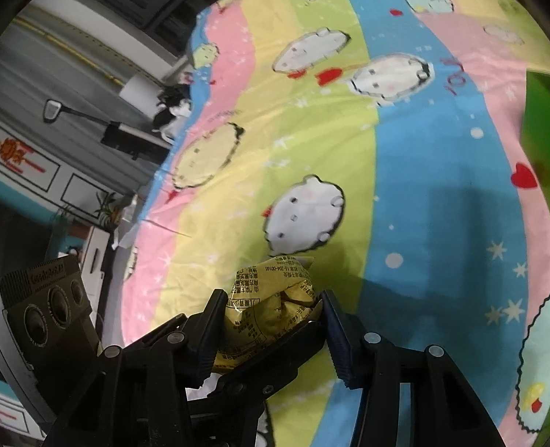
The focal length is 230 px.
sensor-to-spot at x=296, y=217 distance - 19 cm.
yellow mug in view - N.
